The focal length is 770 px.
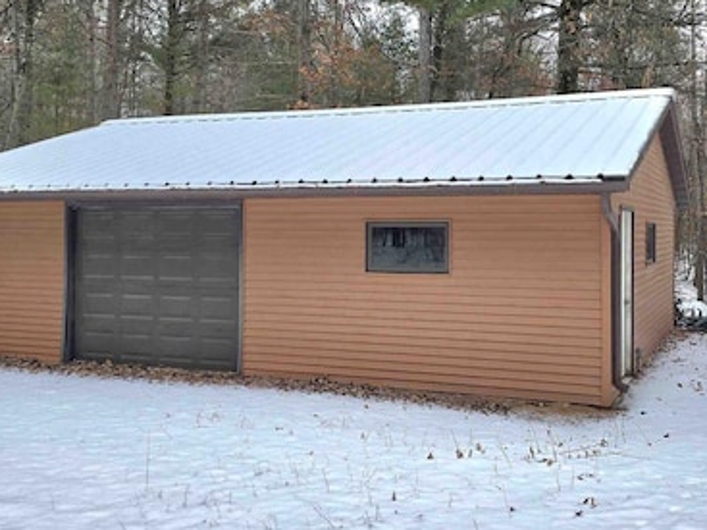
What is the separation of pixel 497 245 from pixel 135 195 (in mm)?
4598

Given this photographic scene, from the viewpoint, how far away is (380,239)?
928cm

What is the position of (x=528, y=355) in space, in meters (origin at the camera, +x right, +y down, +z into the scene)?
(1.94, 0.99, 8.47)

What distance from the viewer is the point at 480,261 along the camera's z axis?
867cm

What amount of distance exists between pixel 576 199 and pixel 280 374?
430cm

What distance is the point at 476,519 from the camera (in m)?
5.03

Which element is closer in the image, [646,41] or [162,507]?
[162,507]

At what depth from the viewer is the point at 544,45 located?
19.9 m

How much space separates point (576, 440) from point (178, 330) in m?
5.75

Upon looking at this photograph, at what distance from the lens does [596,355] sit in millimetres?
8101

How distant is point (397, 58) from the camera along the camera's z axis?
20146mm

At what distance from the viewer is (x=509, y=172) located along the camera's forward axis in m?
7.93

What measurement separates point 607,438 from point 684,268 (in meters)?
22.9

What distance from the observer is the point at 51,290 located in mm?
11274

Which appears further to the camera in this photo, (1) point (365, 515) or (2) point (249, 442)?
(2) point (249, 442)

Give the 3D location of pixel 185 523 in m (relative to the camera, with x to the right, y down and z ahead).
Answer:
(-1.05, 1.63, 5.06)

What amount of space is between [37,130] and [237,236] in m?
14.3

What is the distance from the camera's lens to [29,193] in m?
10.5

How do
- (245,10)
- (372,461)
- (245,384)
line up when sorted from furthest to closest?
(245,10) > (245,384) > (372,461)

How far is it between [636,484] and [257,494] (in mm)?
2750

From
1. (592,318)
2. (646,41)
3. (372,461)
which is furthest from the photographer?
(646,41)

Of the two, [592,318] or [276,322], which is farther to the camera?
[276,322]

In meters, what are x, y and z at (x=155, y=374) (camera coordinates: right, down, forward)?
(-2.59, 1.43, 10.48)
